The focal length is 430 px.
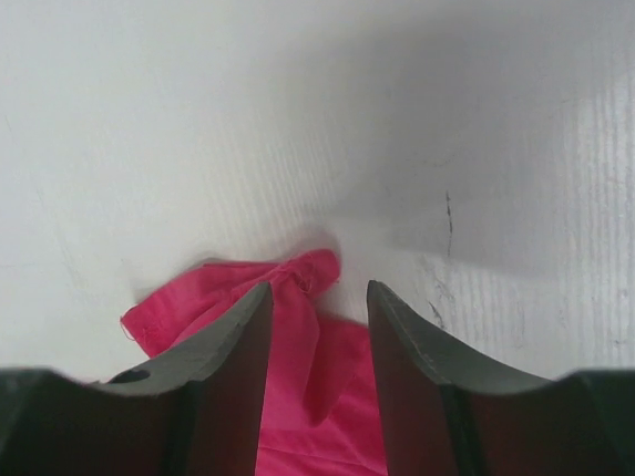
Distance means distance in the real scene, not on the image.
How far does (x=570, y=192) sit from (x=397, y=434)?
0.09m

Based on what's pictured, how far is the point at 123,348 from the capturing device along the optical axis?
26.6 cm

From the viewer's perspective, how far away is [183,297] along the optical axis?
213 millimetres

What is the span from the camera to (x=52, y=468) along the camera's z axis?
1.39 inches

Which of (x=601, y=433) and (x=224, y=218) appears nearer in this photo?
(x=601, y=433)

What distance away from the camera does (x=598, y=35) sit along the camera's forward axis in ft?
0.38

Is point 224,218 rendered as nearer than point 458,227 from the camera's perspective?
No

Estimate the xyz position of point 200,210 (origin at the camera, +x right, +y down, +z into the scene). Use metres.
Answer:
(-0.054, -0.012, 0.199)

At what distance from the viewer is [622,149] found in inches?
4.81

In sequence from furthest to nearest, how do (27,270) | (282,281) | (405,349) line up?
1. (27,270)
2. (282,281)
3. (405,349)

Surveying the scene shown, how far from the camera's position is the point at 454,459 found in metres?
0.06

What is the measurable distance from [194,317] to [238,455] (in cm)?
13.1

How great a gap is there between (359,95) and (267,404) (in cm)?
11.8

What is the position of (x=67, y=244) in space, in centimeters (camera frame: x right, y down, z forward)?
(-14.6, 0.4, 25.2)

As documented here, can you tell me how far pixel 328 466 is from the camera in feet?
0.71

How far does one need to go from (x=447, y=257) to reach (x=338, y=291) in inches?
1.91

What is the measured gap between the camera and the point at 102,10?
0.599 ft

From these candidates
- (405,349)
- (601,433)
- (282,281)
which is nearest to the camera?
(601,433)

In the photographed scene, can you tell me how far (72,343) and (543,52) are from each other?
311 millimetres

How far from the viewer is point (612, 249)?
132 mm

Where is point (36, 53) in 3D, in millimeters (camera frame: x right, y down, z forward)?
(-135, -89, 208)

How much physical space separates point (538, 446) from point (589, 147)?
0.12m

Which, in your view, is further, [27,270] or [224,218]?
[27,270]
